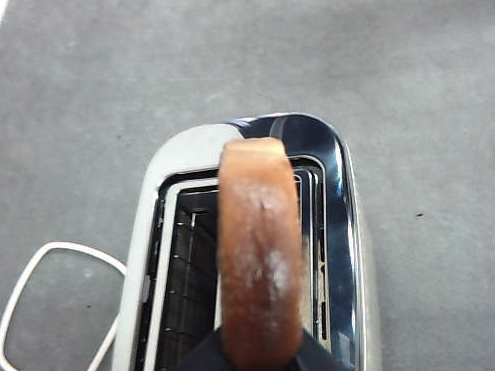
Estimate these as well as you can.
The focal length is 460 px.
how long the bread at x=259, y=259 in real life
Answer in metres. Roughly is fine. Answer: Approximately 0.05 m.
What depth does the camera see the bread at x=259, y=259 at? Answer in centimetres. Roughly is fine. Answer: Its depth is about 9 cm.
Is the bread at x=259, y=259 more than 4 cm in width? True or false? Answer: False.
